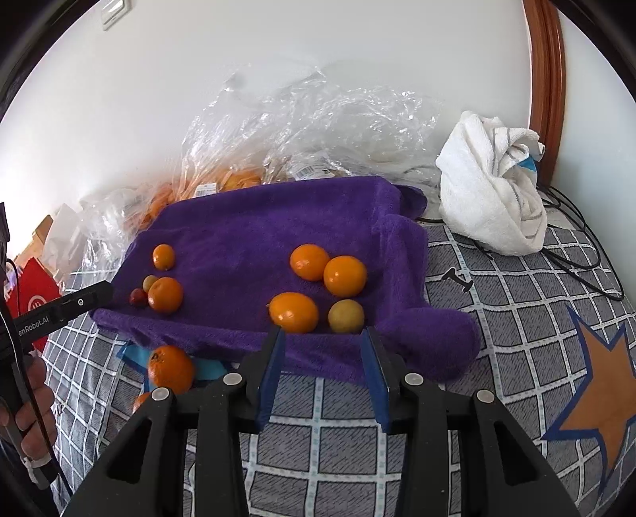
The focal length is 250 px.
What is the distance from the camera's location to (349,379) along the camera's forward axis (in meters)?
0.155

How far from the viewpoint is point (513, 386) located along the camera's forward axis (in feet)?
0.389

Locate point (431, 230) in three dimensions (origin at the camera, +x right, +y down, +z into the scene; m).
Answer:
(0.115, -0.042, 0.238)

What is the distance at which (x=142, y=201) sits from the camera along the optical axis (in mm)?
340

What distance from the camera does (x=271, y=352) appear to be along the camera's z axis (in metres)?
0.093

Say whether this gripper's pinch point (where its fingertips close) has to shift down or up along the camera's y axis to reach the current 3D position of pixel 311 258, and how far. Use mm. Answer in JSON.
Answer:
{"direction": "up", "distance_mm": 47}

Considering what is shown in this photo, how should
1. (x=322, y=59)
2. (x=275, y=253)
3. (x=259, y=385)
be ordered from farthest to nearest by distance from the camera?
(x=322, y=59) → (x=275, y=253) → (x=259, y=385)

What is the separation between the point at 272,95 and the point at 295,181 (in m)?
0.177

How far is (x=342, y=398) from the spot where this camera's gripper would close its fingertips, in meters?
0.055

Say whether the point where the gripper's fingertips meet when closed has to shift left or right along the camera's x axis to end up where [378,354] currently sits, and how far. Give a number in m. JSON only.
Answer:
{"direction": "right", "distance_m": 0.020}

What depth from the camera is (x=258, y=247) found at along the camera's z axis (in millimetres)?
265

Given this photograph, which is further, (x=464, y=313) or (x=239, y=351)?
(x=239, y=351)

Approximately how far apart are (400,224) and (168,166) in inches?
19.15

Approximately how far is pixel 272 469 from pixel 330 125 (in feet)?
1.304

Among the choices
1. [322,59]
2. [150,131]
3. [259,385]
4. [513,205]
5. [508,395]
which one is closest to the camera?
[259,385]

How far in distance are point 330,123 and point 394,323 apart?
0.999 feet

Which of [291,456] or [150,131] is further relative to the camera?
[150,131]

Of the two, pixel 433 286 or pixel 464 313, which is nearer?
pixel 464 313

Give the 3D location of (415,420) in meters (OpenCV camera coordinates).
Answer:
(0.027, 0.043, 0.058)

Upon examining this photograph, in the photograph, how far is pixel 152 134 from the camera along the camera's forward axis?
0.356m

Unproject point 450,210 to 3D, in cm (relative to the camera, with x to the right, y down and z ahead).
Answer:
(13.1, -6.3, 22.3)

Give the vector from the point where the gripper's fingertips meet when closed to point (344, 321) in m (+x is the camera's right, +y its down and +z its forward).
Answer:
(0.014, -0.002, 0.036)

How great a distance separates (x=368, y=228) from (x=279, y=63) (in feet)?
1.033

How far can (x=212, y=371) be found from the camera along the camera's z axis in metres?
0.176

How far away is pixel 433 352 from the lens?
12.7 centimetres

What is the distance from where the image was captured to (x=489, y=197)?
17.9cm

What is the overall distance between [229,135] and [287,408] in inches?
15.61
